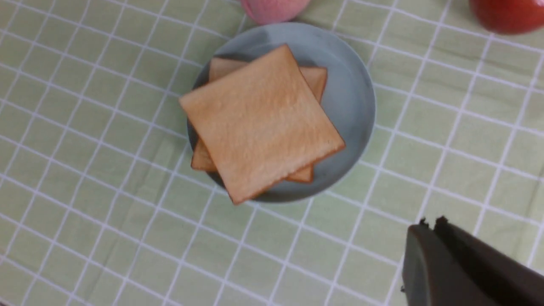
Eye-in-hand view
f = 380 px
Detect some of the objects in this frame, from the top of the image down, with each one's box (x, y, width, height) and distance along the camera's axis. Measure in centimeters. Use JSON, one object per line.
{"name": "gray plate", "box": [214, 23, 162, 180], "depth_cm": 37.5}
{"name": "toasted bread slice", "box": [179, 45, 167, 159], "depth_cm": 34.9}
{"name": "toasted bread slice", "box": [191, 58, 136, 125], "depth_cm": 36.8}

